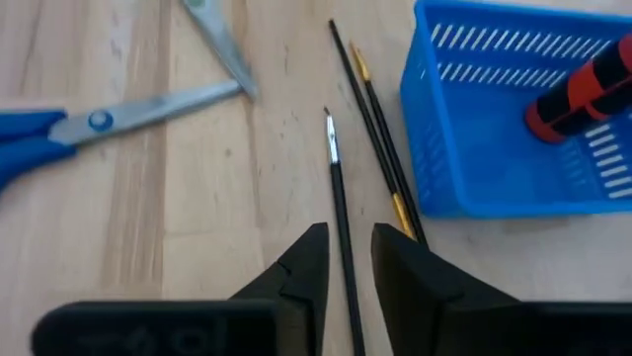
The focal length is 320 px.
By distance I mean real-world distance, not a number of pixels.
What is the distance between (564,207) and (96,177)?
208 mm

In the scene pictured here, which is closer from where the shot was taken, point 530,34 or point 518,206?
point 518,206

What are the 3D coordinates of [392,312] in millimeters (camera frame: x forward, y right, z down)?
(84, 20, 35)

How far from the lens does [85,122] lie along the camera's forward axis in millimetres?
158

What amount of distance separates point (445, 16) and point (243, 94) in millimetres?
116

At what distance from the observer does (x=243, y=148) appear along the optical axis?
17.4cm

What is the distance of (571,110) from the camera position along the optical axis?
183 millimetres

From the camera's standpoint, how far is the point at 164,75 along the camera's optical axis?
182mm

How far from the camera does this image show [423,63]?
0.15 m

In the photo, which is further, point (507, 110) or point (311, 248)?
point (507, 110)

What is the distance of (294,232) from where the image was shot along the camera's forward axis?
16.3 cm

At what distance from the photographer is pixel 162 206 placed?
0.16m

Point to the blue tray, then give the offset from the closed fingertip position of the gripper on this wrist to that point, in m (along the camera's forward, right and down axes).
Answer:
[513,129], offset (0.099, 0.119, -0.052)

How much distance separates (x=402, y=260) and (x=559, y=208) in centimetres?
8.8

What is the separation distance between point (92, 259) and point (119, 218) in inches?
0.83

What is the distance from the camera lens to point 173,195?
15.9cm

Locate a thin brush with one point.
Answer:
(341,193)

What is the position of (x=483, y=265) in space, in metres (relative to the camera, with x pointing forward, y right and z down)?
(0.174, 0.091, 0.047)

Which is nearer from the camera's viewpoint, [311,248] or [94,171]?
[311,248]
